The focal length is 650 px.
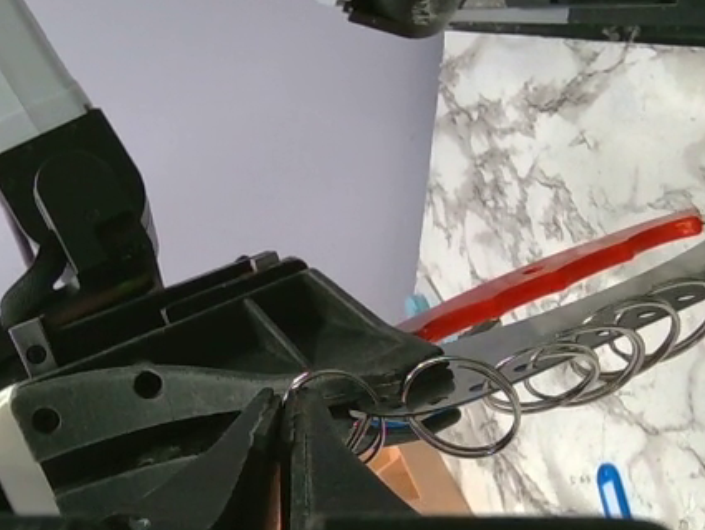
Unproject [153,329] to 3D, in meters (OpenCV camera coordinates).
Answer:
(-0.064, 0.021, 0.206)

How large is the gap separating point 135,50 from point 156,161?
114 millimetres

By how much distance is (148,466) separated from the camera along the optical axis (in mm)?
176

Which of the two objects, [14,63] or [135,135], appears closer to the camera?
[14,63]

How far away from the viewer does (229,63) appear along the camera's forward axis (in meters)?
0.694

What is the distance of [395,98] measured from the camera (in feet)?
2.434

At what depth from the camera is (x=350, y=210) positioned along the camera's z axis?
2.545 ft

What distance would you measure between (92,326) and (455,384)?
4.78 inches

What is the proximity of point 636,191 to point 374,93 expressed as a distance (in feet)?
1.325

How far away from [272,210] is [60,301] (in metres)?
0.501

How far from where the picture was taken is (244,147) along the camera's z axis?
72.7cm

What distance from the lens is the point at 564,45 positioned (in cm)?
46.6

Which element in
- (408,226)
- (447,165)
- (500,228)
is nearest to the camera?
(500,228)

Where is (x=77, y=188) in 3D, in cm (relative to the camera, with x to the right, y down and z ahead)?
(-11.5, -3.2, 27.0)

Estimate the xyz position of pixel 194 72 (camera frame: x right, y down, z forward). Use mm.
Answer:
(-165, -199, 688)

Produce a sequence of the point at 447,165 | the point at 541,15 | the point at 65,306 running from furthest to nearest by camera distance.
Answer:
the point at 447,165
the point at 541,15
the point at 65,306

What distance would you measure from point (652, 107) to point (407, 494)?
43.4 centimetres

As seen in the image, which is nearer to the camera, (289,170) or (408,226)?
(289,170)

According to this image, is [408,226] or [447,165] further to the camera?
[408,226]

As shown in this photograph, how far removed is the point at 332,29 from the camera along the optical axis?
706mm

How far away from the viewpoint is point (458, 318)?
0.190 metres

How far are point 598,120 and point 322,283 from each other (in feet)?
0.963

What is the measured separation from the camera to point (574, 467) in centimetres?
43.3
